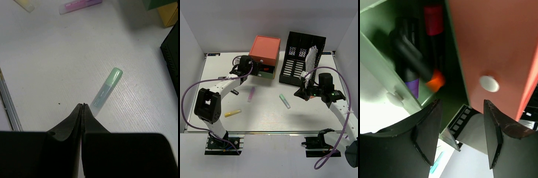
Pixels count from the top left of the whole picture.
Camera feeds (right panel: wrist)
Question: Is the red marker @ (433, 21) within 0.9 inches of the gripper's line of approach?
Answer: no

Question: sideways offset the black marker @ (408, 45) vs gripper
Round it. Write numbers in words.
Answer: two inches left

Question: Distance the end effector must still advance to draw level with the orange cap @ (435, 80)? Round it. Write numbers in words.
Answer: two inches

